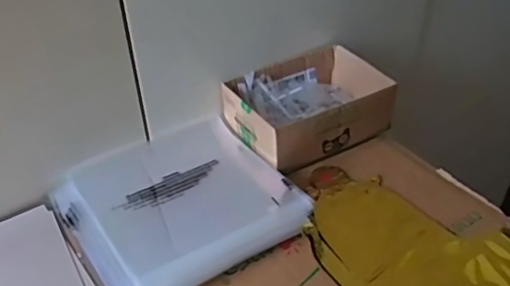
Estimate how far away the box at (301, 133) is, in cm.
71.0
